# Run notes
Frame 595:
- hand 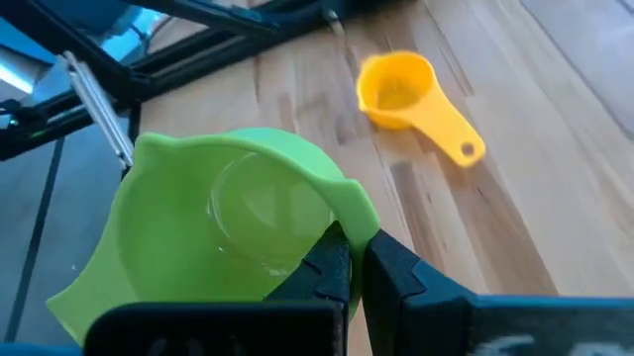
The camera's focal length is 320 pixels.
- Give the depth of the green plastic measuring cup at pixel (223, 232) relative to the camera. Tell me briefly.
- 14cm or so.
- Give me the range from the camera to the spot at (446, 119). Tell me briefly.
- Its depth is about 27cm.
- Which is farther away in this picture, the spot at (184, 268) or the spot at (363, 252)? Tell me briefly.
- The spot at (184, 268) is deeper.
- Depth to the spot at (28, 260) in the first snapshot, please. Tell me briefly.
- 159cm or so.
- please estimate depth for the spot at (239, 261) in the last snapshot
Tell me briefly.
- That's 14cm.
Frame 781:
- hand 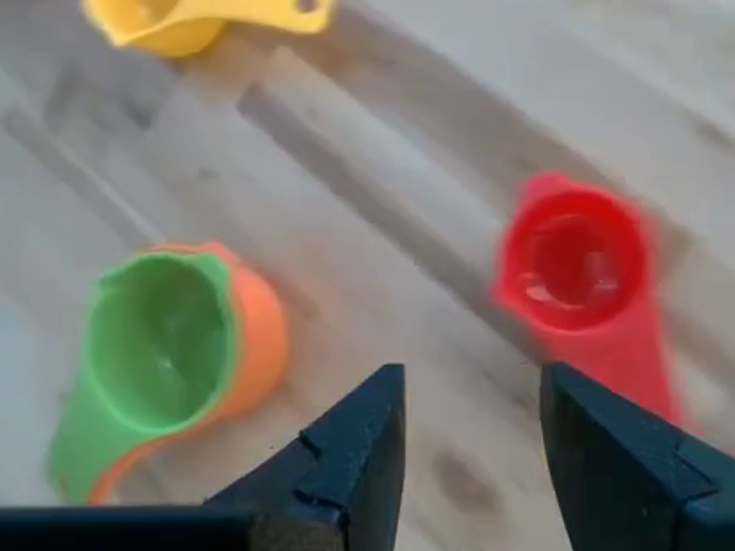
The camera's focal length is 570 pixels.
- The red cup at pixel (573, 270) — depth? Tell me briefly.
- It's about 24cm away.
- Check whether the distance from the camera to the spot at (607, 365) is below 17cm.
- No.
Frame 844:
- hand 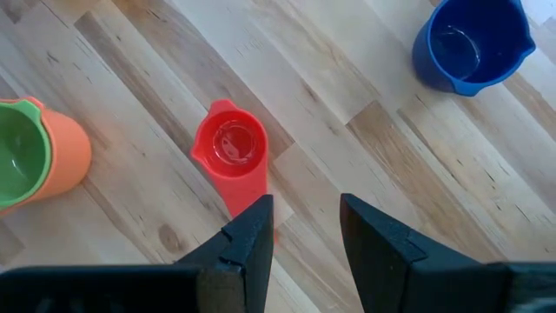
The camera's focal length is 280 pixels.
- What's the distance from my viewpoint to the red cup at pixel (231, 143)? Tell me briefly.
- The camera is 26cm from the red cup at pixel (231, 143).
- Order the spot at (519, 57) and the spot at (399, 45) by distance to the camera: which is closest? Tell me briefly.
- It's the spot at (519, 57).
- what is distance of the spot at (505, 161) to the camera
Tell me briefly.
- Estimated at 26cm.
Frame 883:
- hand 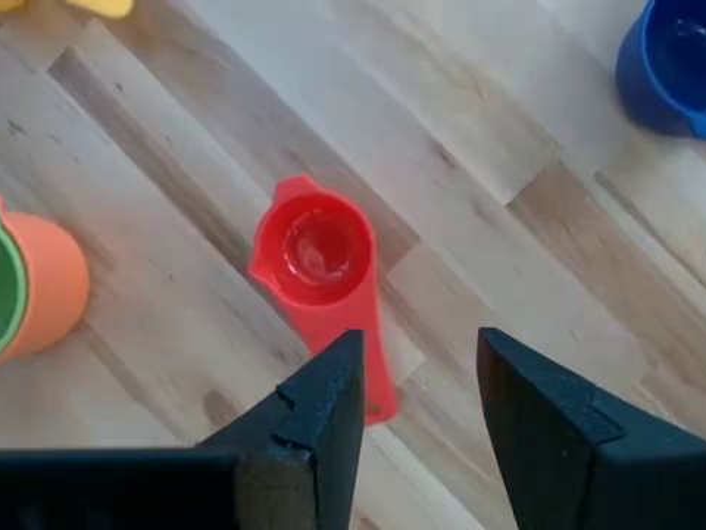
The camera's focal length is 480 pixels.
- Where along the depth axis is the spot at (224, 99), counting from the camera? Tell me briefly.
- Roughly 28cm from the viewpoint.
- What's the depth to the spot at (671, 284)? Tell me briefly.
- Estimated at 24cm.
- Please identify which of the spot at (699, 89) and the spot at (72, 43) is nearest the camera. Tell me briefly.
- The spot at (699, 89) sits closer.
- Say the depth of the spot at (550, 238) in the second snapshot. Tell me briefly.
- Close to 24cm.
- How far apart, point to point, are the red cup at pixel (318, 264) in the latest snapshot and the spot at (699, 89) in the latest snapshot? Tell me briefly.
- Somewhere around 22cm.
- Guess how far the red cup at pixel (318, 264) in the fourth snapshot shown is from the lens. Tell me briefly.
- It's about 26cm away.
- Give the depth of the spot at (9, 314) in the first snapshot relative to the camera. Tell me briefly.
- Depth: 147cm.
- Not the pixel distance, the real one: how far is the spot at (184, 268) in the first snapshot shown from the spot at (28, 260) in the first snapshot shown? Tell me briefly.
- They're about 208cm apart.
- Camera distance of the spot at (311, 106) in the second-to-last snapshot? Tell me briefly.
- Estimated at 27cm.
